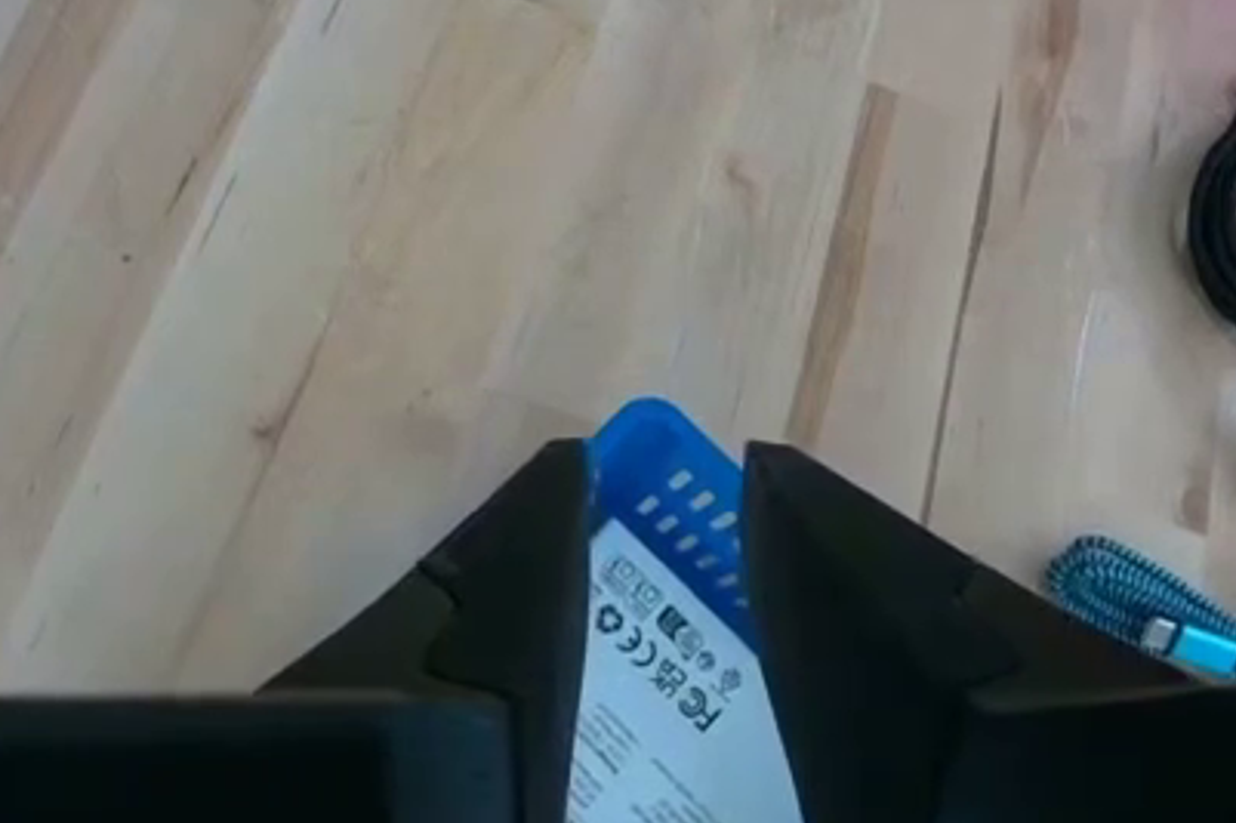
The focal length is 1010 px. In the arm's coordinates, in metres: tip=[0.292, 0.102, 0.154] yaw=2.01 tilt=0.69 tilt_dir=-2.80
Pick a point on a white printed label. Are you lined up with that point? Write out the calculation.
White printed label: pixel (670, 667)
Where the gripper would land if lowered straight down: (582, 583)
Offset right in the picture ≈ 0.020 m
Offset up in the picture ≈ -0.021 m
Picture right, in the arm's axes = (cos(yaw), sin(yaw)) = (cos(2.01), sin(2.01)) = (-0.425, 0.905)
Picture up, in the arm's axes = (-sin(yaw), cos(yaw)) = (-0.905, -0.425)
Move = offset right × picture right + offset up × picture up = 0.020 × (-0.425, 0.905) + (-0.021) × (-0.905, -0.425) = (0.011, 0.027) m
Target = tip + move = (0.292, 0.102) + (0.011, 0.027) = (0.303, 0.129) m
Distance to move = √(0.011² + 0.027²) = 0.029 m
Lined up (within 0.02 m)? 0.029 ≥ 0.02, so no
